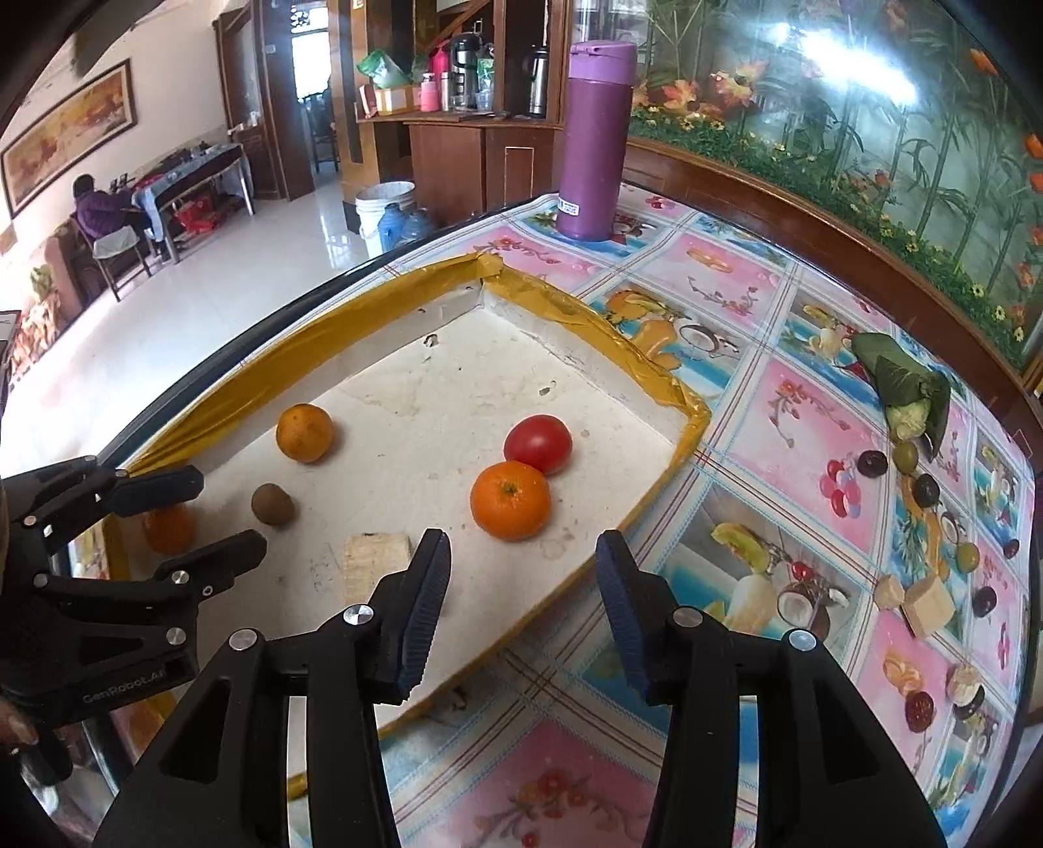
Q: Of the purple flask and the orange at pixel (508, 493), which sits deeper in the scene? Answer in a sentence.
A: The purple flask lies farther out.
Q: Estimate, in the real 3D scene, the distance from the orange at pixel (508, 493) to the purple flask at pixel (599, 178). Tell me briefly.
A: About 33.0cm.
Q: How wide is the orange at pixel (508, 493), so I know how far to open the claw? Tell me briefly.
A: About 3.4cm across.
